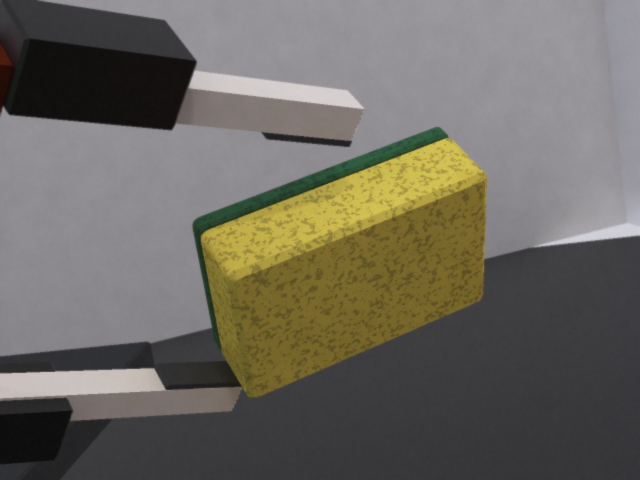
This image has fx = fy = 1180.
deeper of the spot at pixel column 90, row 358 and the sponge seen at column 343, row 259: The spot at pixel column 90, row 358.
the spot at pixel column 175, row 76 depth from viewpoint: 30.4 centimetres.
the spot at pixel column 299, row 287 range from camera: 36.8 centimetres.
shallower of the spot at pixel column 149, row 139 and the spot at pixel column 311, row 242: The spot at pixel column 311, row 242.
